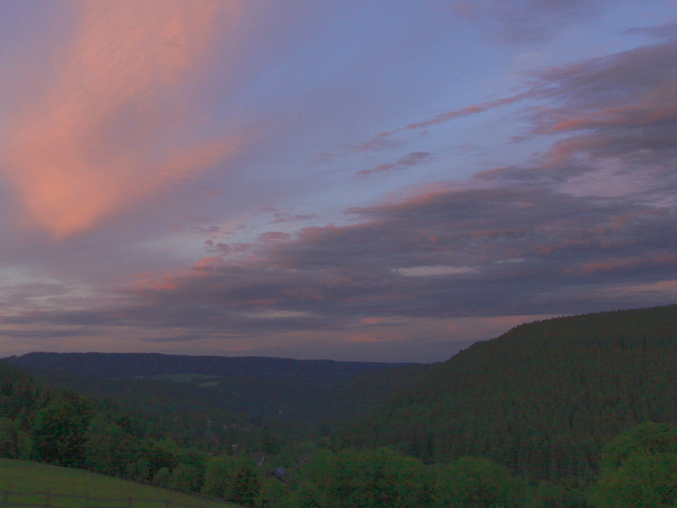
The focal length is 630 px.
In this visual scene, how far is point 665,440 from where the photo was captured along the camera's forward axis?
6552 cm

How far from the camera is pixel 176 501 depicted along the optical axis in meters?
57.8

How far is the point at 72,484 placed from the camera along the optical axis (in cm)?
6015

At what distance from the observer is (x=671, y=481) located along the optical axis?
55.4 meters

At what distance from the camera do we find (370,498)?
79761 mm

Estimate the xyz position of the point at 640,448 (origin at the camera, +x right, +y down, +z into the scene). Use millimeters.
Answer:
(29644, 19111, 64559)

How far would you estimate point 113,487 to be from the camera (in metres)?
63.7

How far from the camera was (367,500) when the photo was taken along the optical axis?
7988 cm

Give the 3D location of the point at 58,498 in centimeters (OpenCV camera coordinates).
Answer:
(-2153, 1872, 4819)

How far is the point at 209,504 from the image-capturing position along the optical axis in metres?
58.4

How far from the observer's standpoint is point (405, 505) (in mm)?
80455

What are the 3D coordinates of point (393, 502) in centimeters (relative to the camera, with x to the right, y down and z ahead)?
(669, 3082, 8049)
